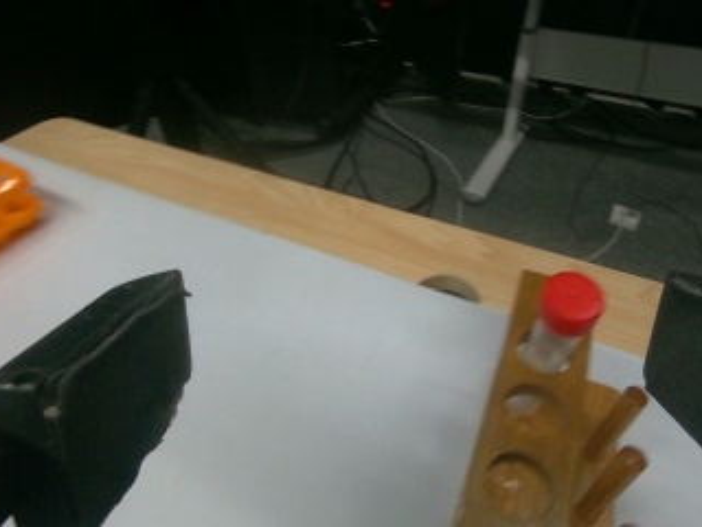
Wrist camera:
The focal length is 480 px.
Which side of the frame, left or right, holds the red screw cap at pixel x=571, y=295? Answer: right
Suppose a robot drags the red screw cap at pixel x=571, y=295 a little to the left. Relative to the image, is that toward the centre or away from the centre? Answer: toward the centre
